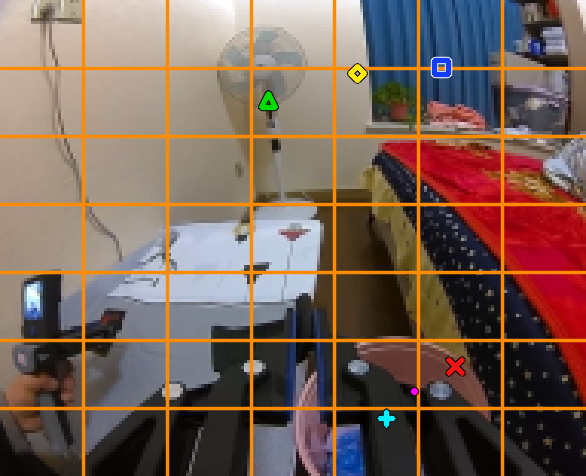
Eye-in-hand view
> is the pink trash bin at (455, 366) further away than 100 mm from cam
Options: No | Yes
Yes
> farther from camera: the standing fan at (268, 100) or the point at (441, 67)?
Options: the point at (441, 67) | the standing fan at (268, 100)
the point at (441, 67)
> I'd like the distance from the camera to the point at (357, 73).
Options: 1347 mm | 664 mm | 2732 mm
1347 mm
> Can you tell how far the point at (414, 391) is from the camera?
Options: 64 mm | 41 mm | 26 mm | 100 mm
64 mm
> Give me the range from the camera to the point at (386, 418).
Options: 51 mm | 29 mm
51 mm
